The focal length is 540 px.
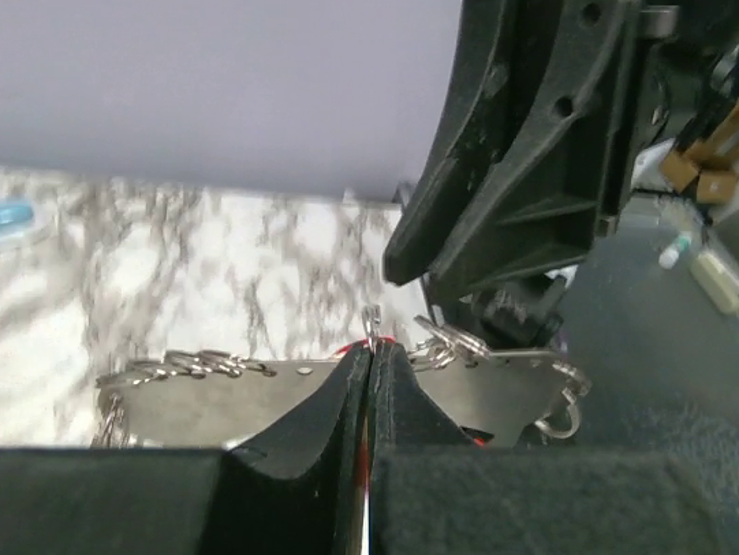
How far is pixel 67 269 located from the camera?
1.861ft

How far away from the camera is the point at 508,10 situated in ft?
0.685

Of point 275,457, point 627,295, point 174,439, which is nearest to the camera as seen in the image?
point 275,457

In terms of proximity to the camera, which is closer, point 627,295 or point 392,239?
point 392,239

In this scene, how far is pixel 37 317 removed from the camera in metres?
0.521

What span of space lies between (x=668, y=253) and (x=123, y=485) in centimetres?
96.0

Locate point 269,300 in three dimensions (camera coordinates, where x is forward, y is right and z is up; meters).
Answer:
(0.606, -0.111, -0.025)

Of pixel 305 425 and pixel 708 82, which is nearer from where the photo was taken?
pixel 305 425

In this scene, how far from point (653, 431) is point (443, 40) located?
532 millimetres

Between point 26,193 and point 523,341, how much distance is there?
56.5 cm

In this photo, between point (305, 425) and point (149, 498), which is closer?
point (149, 498)

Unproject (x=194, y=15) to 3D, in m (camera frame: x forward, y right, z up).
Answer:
(0.588, -0.187, 0.281)

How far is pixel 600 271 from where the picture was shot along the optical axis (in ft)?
2.611

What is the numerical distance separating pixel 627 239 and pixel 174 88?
0.717m

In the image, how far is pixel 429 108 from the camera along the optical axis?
712 mm

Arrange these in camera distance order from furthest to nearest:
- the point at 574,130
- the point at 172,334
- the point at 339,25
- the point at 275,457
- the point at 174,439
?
the point at 339,25 → the point at 172,334 → the point at 574,130 → the point at 174,439 → the point at 275,457

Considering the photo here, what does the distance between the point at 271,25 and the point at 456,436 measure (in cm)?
61.9

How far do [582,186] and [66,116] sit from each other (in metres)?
0.641

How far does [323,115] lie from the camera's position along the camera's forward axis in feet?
2.291

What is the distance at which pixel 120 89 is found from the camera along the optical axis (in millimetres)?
634

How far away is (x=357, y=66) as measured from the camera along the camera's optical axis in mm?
656

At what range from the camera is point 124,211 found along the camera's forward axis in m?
0.641

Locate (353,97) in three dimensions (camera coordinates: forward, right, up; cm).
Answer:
(68.5, -2.0, 22.7)
